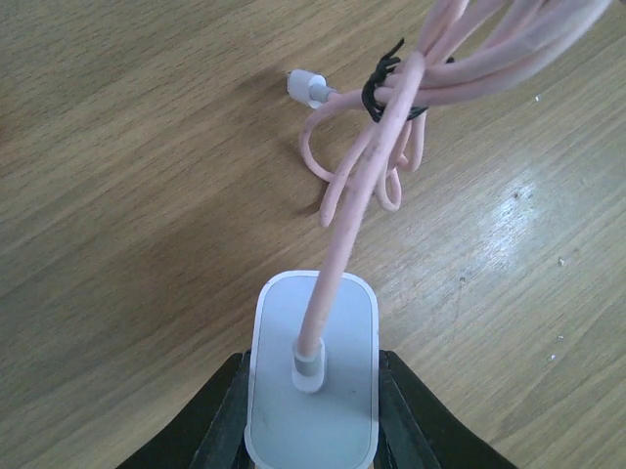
For the spot at pixel [371, 419] and the spot at pixel [143, 326], whose distance to the camera is larger? Tell me briefly. Answer: The spot at pixel [143, 326], I'd say.
Tell me if the spot at pixel [555, 434] is beyond 30 centimeters from the camera. Answer: No.
How much further away from here is the spot at pixel [409, 332] than the spot at pixel [130, 227]? Give it in cm. Roughly is fine. Tell me briefly. Answer: Roughly 3 centimeters.
Out of the spot at pixel [22, 89] and the spot at pixel [566, 198], which one is the farther away? Tell me briefly. Answer: The spot at pixel [566, 198] lies farther out.
Estimate, in the real 3D scene, the distance from the spot at pixel [409, 332] to the spot at pixel [130, 227]. Give it in cm. Roughly is fine. Tell me briefly. Answer: Best guess: 10 centimeters.
